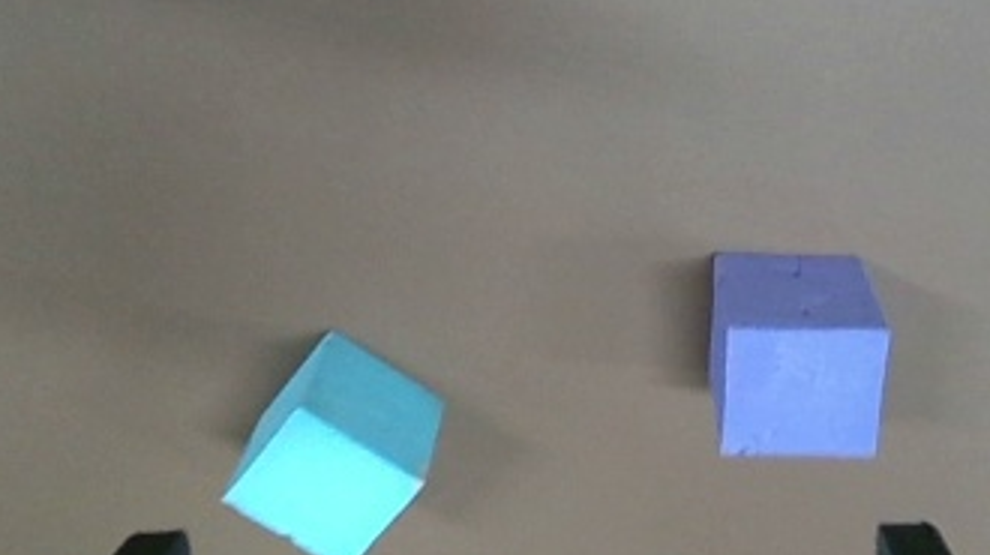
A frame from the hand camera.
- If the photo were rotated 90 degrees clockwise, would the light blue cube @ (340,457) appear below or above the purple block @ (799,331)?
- above
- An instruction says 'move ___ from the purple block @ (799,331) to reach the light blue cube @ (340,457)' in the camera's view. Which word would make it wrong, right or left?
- right
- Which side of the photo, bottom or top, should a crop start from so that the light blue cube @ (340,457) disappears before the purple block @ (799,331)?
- bottom
